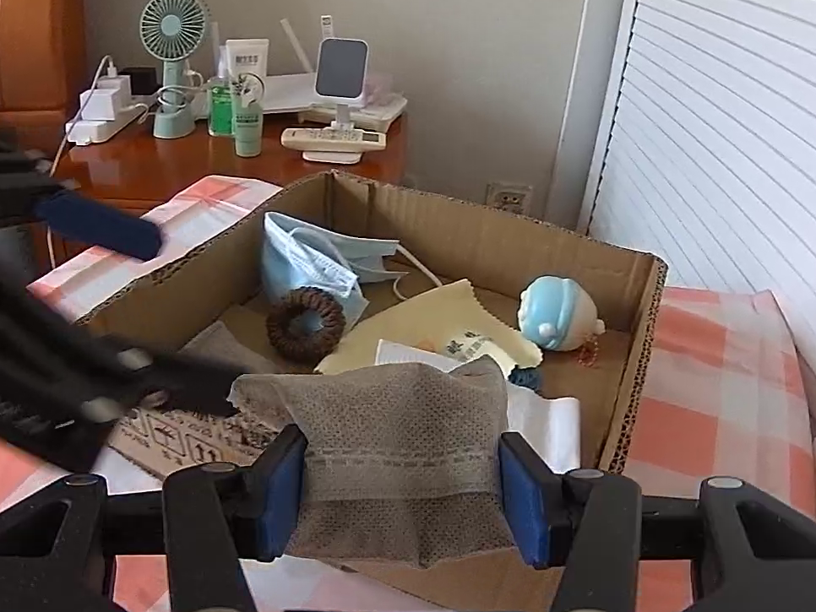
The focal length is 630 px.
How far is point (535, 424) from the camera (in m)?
0.317
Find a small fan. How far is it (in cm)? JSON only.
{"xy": [174, 20], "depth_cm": 78.0}
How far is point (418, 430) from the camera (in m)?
0.138
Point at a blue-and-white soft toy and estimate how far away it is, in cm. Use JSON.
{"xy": [559, 317], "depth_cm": 37.0}
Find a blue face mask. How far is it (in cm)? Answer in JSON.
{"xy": [301, 253], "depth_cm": 36.8}
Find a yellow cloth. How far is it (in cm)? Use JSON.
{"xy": [437, 317], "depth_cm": 40.5}
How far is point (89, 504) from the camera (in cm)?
7.9
